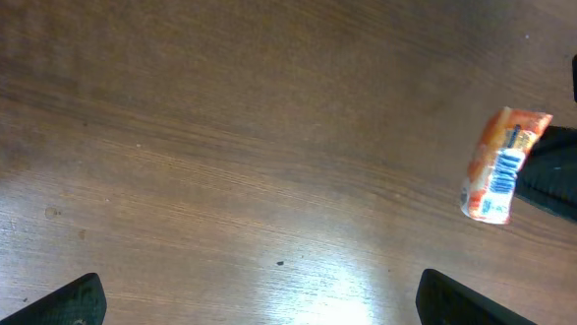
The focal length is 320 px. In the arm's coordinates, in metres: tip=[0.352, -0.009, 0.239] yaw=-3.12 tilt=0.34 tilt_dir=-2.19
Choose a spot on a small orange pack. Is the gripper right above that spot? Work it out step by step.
Small orange pack: at (516, 126)
Spot straight below the gripper: (213, 164)
Gap right in the picture ≈ 0.180 m
Gap up in the picture ≈ 0.046 m
Picture right, in the arm's axes = (cos(yaw), sin(yaw)) = (cos(-3.12), sin(-3.12)) = (-1.000, -0.022)
Picture up, in the arm's axes = (-sin(yaw), cos(yaw)) = (0.022, -1.000)
Move = gap right * picture right + gap up * picture up = 0.180 * (-1.000, -0.022) + 0.046 * (0.022, -1.000) = (-0.179, -0.050) m
New position = tip + move = (0.352, -0.009) + (-0.179, -0.050) = (0.173, -0.059) m
Distance to move = sqrt((-0.179)^2 + (-0.050)^2) = 0.186 m
Lined up (within 0.02 m)? 0.186 >= 0.02, so no
